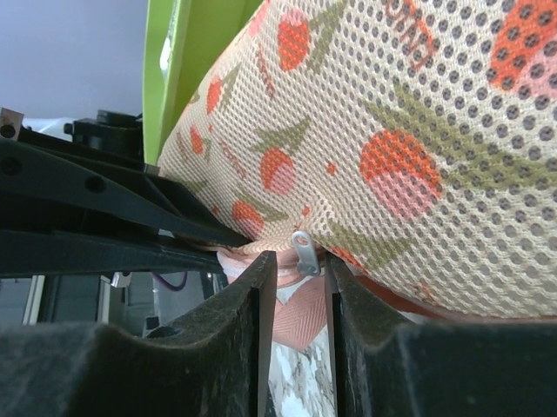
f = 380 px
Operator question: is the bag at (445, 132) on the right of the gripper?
yes
